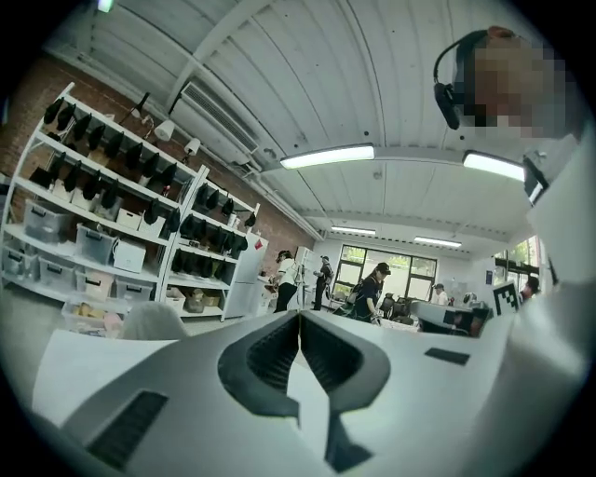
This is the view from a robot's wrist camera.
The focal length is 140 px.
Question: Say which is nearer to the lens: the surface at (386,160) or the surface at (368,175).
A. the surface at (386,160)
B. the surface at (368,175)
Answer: A. the surface at (386,160)

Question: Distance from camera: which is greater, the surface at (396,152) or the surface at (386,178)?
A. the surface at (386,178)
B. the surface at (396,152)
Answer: A. the surface at (386,178)

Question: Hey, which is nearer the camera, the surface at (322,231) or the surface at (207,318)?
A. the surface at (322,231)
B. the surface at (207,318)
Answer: B. the surface at (207,318)

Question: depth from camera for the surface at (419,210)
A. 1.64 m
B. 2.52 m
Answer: B. 2.52 m

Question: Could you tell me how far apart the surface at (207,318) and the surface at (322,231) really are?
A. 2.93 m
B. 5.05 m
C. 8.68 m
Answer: B. 5.05 m

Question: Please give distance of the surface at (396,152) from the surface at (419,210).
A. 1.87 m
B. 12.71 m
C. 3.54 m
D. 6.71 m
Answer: A. 1.87 m

